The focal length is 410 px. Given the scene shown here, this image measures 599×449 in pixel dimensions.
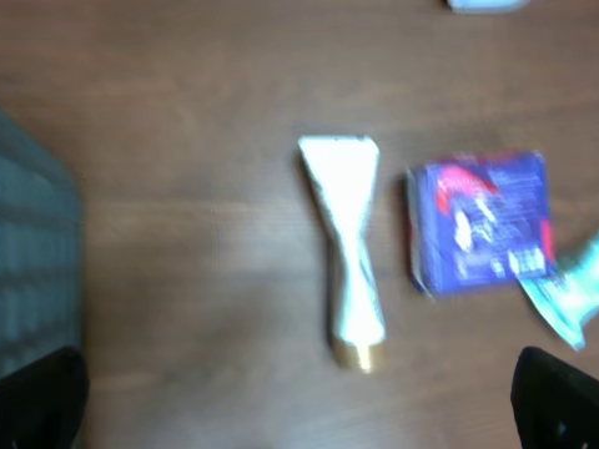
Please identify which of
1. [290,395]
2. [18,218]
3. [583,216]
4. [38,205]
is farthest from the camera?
[583,216]

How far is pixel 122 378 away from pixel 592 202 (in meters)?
0.528

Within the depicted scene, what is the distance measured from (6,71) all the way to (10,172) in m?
0.229

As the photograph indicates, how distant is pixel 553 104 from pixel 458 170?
18.9 cm

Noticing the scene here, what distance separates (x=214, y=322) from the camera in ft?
1.271

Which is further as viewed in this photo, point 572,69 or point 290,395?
point 572,69

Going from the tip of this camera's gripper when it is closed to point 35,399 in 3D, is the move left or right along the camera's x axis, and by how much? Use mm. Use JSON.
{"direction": "left", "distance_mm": 48}

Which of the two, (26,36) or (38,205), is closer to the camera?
(38,205)

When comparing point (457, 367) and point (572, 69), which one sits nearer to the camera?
point (457, 367)

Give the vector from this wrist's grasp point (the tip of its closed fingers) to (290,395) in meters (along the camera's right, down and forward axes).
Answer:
(-0.007, 0.133, 0.298)

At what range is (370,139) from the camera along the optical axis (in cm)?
42.2

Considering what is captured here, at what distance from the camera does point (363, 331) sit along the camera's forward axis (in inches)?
14.08

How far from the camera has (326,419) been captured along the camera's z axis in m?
0.397

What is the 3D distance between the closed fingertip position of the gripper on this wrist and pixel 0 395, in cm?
5.6

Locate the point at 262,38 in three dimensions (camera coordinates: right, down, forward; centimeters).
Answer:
(-3.8, -19.1, 41.3)

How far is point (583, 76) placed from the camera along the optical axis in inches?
18.32

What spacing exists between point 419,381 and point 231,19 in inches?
16.34

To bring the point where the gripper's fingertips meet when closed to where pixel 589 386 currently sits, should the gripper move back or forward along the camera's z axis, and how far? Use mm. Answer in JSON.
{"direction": "back", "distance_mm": 24}

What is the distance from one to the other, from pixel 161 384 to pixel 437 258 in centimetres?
28.1

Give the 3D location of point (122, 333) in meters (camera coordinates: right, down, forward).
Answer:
(-0.165, 0.102, 0.375)

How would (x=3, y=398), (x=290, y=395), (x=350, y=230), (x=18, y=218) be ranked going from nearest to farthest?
(x=3, y=398), (x=18, y=218), (x=350, y=230), (x=290, y=395)

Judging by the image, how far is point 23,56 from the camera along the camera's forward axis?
377 mm

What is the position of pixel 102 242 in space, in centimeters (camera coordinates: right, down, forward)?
(-18.5, 1.7, 37.7)

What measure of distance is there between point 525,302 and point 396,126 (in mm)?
234

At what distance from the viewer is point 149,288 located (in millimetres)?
381

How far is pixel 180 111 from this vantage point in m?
0.396

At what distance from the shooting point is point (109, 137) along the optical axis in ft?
1.259
